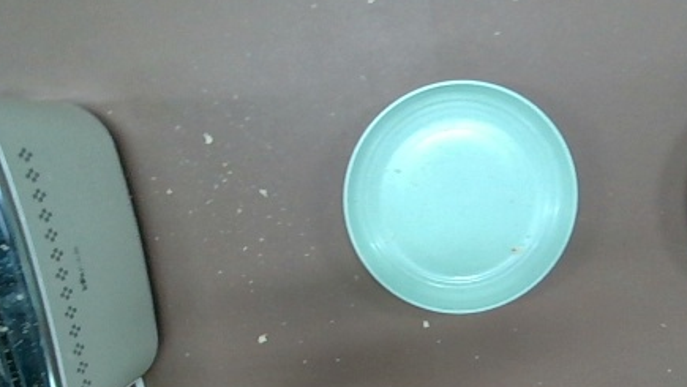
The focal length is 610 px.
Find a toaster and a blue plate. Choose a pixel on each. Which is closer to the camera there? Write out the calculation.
Toaster: pixel (27, 311), depth ≈ 37.0 cm
Blue plate: pixel (461, 176), depth ≈ 53.4 cm
Depths: 37.0 < 53.4
Closer to the camera: toaster
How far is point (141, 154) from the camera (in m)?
0.529
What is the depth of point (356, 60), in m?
0.517
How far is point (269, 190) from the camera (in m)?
0.537
